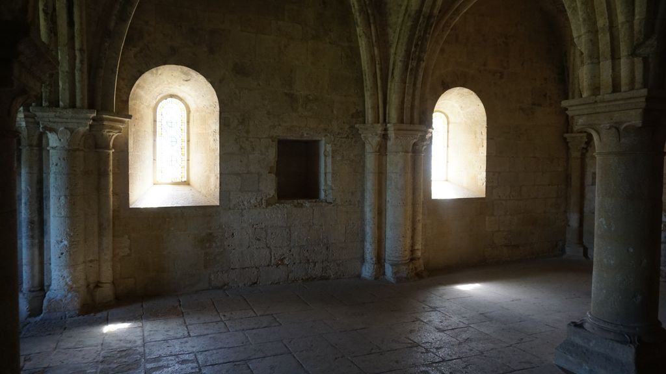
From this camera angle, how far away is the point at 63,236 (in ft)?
16.9

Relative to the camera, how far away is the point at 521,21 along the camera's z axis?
822 centimetres

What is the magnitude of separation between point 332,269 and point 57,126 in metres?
3.95

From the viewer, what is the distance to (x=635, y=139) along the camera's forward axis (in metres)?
3.57

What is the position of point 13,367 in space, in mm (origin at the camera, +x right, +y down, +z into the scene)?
(-1697, 960, 2494)

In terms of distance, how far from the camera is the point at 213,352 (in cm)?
414

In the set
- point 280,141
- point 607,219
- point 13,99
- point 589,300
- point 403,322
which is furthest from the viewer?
point 280,141

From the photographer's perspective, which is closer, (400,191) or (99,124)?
(99,124)

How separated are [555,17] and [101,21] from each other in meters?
7.40

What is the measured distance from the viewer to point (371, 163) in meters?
6.91

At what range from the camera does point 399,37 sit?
6562 millimetres

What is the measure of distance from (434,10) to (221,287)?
473 centimetres

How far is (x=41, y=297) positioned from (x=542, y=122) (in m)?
8.16

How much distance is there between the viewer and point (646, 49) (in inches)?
135

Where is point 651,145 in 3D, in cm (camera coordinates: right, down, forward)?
(242, -32, 356)

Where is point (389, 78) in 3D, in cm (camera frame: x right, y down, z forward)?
(81, -157, 679)

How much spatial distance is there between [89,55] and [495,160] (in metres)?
6.25

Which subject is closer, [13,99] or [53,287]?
[13,99]

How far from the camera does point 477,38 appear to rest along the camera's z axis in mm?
7770

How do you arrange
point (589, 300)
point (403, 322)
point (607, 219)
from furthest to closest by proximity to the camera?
point (589, 300)
point (403, 322)
point (607, 219)

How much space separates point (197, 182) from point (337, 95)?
2.38 meters

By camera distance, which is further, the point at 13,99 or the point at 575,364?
the point at 575,364

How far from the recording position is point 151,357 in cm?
403
